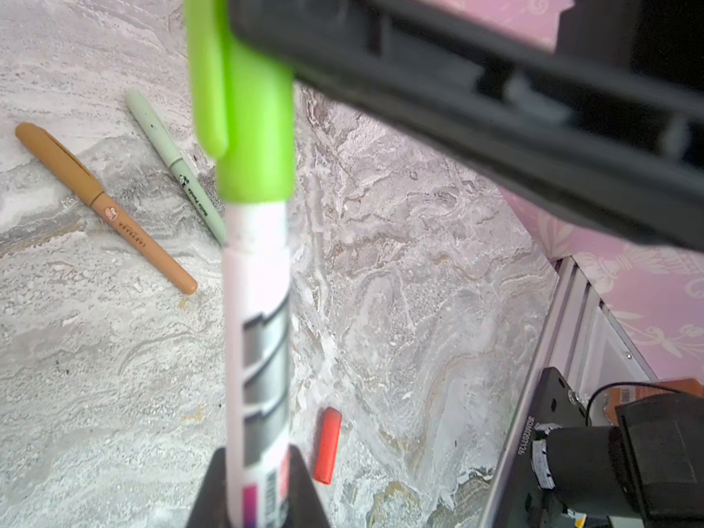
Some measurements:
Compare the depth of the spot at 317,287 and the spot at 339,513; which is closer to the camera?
spot at 339,513
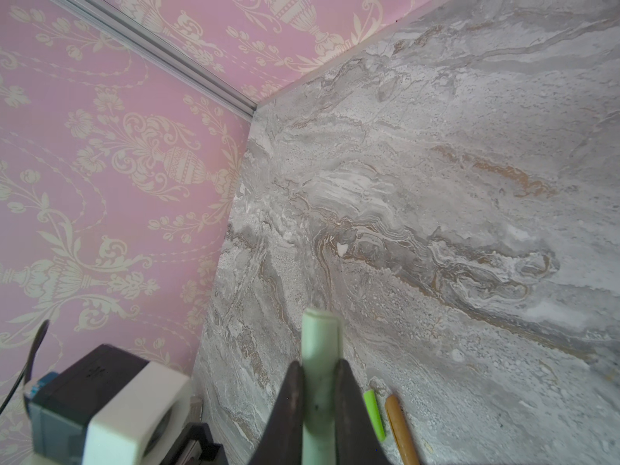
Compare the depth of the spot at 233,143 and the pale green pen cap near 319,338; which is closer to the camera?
pale green pen cap near 319,338
